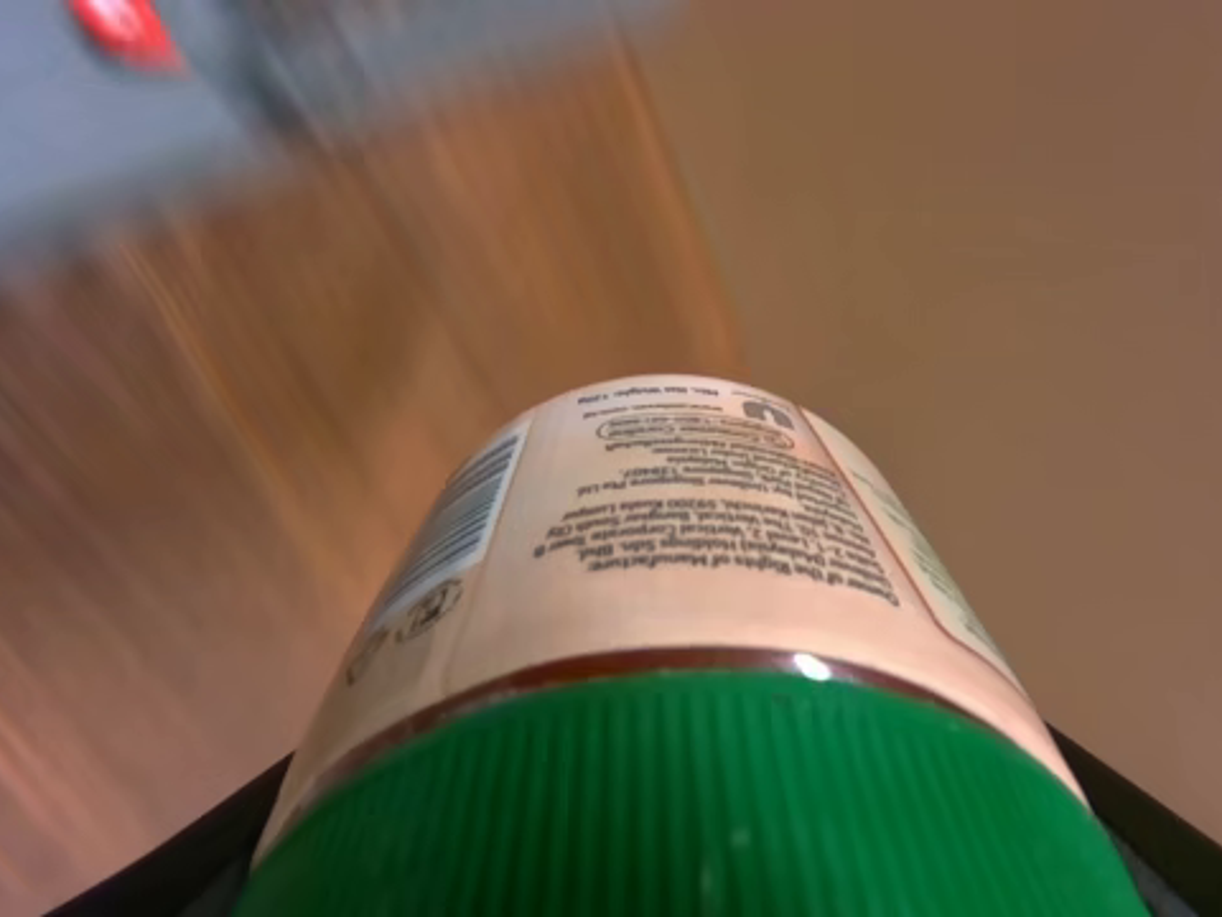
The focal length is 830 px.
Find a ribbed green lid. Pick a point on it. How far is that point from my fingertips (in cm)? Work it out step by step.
Where the fingertips would meet: at (685, 754), depth ≈ 9.5 cm
Ribbed green lid: at (686, 793), depth ≈ 6.0 cm
Forward = object depth − fingertip depth = 6.0 − 9.5 = -3.5 cm
Right of the fingertips ≈ 0.0 cm
Down from the fingertips ≈ -1.0 cm
Distance = √(forward² + right² + down²) = √((-3.5)² + 0.0² + (-1.0)²) = 3.6 cm
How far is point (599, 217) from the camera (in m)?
0.586
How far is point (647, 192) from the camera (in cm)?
62.2
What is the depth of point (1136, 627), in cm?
61.3
